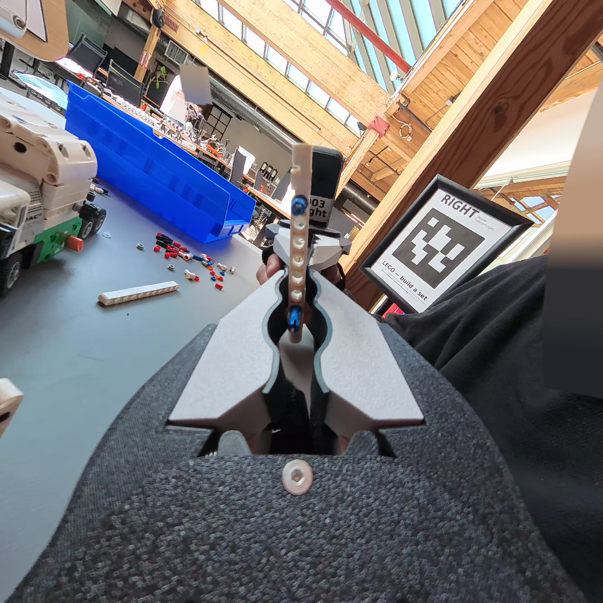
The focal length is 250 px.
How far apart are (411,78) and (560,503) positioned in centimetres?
485.6

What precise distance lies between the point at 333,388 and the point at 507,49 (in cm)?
106.0

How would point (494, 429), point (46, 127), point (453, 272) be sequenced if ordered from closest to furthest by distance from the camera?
point (46, 127)
point (494, 429)
point (453, 272)

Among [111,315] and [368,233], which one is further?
[368,233]

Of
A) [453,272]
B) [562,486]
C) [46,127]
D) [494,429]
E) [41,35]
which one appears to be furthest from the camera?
[453,272]

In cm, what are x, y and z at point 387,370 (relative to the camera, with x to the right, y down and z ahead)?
(2.6, 2.1, 7.7)

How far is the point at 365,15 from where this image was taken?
448.9 cm

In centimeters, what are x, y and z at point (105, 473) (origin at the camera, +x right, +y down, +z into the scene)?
(-4.2, 3.6, 5.4)

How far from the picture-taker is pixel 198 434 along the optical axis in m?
0.061

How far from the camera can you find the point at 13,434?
113mm

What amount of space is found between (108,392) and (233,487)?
146 millimetres

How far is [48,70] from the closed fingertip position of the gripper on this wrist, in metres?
6.057

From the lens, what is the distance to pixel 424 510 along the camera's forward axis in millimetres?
45

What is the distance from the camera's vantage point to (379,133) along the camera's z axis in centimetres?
478.8

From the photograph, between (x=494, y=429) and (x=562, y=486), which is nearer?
(x=562, y=486)

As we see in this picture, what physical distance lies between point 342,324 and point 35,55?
564mm

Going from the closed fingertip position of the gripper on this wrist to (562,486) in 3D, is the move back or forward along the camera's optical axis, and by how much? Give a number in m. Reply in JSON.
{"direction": "forward", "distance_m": 0.037}

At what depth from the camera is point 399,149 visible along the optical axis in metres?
4.951

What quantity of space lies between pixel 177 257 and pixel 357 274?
619mm

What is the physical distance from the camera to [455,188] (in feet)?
2.012

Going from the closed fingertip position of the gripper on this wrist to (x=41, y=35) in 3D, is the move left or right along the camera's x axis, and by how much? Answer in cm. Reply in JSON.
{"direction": "left", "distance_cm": 35.0}

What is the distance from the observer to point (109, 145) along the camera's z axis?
0.404m

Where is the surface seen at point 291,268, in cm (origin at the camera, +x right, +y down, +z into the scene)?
(-0.4, -1.5, 11.3)

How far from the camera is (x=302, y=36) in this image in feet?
14.228

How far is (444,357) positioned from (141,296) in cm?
36.6

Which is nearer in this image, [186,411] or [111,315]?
[186,411]

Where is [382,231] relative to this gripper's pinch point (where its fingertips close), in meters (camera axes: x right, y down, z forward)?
(0.262, -0.209, 0.660)
